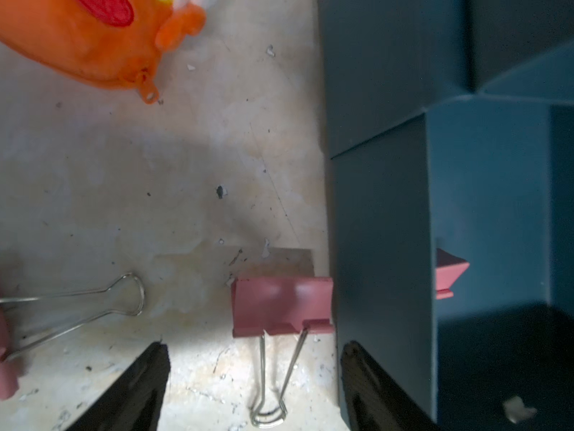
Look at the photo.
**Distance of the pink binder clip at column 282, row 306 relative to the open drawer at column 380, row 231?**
~56 mm

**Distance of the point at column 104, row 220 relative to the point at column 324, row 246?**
~118 mm

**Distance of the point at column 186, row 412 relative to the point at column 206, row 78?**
~163 mm

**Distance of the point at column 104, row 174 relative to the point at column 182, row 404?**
~115 mm

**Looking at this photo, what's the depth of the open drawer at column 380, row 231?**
~109 mm

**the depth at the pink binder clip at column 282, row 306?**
~117 mm

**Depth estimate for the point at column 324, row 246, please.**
~147 mm

